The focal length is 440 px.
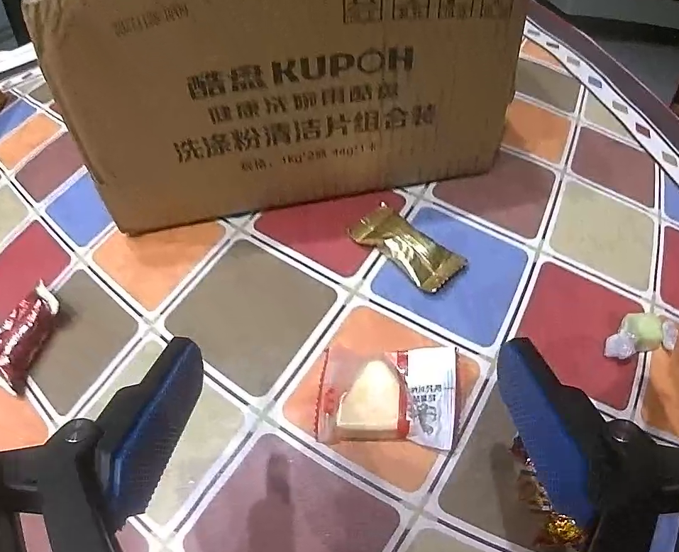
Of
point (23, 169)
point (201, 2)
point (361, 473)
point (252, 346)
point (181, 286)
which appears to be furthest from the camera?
point (23, 169)

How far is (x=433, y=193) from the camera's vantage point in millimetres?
254

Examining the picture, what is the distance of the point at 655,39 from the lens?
195.8 cm

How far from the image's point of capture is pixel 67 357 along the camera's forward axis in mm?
199

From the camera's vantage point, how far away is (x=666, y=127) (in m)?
0.29

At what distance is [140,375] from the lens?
0.19 m

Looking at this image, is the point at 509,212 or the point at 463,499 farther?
the point at 509,212

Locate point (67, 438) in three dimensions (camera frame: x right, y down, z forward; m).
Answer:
(-0.054, 0.034, 0.071)

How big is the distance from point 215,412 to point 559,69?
39.9 cm

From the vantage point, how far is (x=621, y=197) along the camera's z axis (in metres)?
0.25

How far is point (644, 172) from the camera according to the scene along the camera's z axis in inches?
10.26

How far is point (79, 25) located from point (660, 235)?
13.28 inches

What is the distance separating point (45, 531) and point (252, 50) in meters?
0.24

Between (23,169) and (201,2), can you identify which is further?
(23,169)

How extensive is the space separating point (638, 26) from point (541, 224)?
279.2 centimetres

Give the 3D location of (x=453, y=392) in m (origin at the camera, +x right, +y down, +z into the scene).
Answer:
(0.046, 0.048, 0.171)

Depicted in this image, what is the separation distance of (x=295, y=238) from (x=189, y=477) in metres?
0.14

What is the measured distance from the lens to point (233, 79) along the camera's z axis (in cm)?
17.2

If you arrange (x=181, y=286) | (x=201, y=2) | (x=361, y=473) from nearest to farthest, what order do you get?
1. (x=201, y=2)
2. (x=361, y=473)
3. (x=181, y=286)

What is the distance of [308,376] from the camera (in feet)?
0.64

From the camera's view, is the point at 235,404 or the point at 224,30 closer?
the point at 224,30

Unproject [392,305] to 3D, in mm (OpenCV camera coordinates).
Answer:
(25, 15, 212)

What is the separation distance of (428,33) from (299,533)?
0.22 metres
